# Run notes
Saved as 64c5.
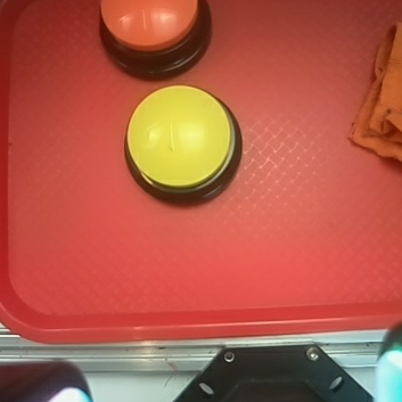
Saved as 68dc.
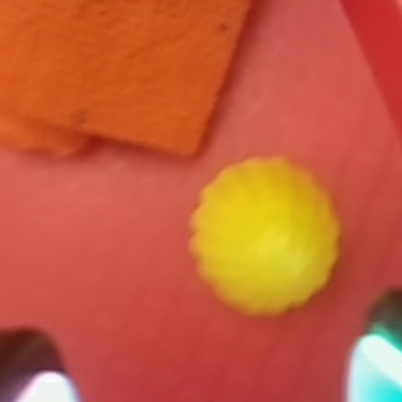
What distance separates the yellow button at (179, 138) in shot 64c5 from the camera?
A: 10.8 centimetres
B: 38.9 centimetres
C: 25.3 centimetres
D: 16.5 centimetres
C
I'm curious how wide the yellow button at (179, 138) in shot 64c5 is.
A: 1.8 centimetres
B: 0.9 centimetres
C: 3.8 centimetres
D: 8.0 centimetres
D
